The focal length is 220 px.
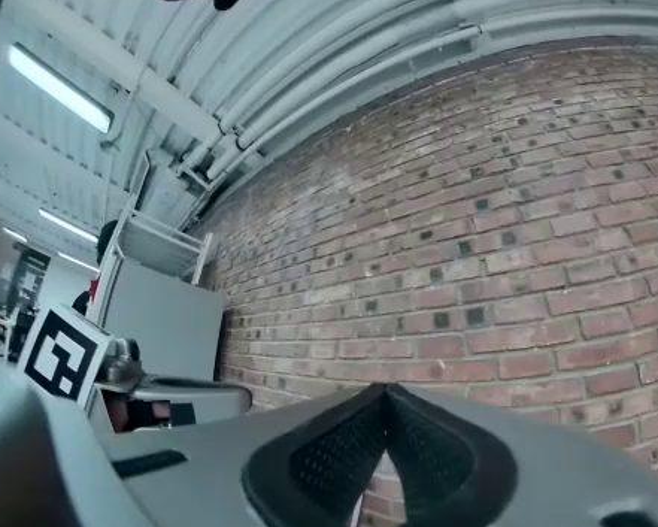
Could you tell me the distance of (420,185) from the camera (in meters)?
0.66

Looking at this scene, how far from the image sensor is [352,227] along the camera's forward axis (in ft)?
2.58

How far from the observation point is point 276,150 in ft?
5.58

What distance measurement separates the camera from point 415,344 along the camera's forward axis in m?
0.49

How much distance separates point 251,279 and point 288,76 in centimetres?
124.2

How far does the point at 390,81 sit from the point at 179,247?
5.634 ft

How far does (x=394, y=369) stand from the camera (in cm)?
50.1

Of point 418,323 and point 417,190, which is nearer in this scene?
point 418,323

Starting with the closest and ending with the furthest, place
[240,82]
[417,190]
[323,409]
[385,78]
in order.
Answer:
[323,409] < [417,190] < [385,78] < [240,82]

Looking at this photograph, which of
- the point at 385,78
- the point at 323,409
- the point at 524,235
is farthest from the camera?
the point at 385,78

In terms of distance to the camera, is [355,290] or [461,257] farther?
[355,290]

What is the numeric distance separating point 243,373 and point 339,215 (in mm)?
768

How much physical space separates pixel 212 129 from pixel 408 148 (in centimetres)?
170.8

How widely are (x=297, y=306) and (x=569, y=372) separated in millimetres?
807

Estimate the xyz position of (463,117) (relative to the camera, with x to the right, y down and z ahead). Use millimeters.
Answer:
(461, -553, 648)

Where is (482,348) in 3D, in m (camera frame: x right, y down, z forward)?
(0.317, 0.183, 0.383)

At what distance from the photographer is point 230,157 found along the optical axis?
156.1 cm

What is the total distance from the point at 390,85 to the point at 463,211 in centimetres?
103.2

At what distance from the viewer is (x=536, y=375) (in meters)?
0.29

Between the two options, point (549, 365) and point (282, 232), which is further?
point (282, 232)

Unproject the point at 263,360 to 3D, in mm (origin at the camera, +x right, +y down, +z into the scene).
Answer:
(-267, 372, 853)

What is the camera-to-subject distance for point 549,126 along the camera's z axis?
0.41 meters

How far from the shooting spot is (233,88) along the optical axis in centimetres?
146.8
